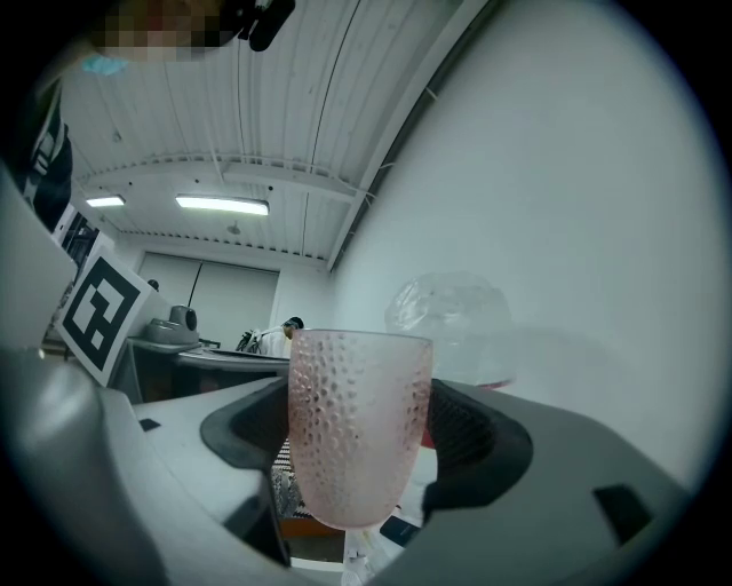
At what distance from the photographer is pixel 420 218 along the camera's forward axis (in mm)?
866

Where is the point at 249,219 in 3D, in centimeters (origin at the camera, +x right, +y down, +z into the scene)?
(-179.3, -114.6, 227.1)

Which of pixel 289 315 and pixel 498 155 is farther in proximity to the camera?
pixel 289 315

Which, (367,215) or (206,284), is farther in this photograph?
(206,284)

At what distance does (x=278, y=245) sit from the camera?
301.2 cm

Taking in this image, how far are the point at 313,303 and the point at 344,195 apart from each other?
2.07 meters

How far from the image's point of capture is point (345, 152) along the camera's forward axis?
1417mm

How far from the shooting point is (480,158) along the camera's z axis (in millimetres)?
490

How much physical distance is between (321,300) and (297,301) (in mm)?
455

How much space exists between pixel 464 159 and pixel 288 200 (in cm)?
212.3

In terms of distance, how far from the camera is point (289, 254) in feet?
10.76

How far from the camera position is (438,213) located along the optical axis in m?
0.72

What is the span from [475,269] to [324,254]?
10.250 feet

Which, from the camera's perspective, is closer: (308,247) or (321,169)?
(321,169)

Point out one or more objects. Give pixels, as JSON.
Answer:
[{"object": "cup", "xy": [356, 424]}, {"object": "bottle", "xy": [451, 326]}]

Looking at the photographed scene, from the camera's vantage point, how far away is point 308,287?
10.672 ft

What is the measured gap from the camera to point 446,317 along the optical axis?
0.30 metres

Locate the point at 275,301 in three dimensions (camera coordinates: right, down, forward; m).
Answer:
(-1.658, 0.167, 2.962)
